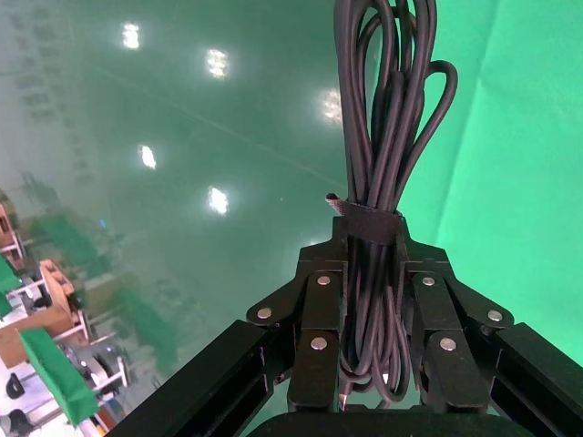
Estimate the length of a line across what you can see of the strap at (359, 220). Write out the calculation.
Physical size ≈ 1.2 cm
Edges: (355, 236), (364, 206)
Apparent size = √((364 - 355)² + (236 - 206)²) = 31 px
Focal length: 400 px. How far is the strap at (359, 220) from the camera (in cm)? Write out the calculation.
Depth = focal length · physical size / apparent size = 400 · 1.2 / 31 = 15.5 cm
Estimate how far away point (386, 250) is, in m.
0.150
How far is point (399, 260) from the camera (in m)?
0.137
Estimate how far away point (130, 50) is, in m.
0.693
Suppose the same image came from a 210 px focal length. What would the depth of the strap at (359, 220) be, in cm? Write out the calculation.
Depth = focal length · physical size / apparent size = 210 · 1.2 / 31 = 8.1 cm
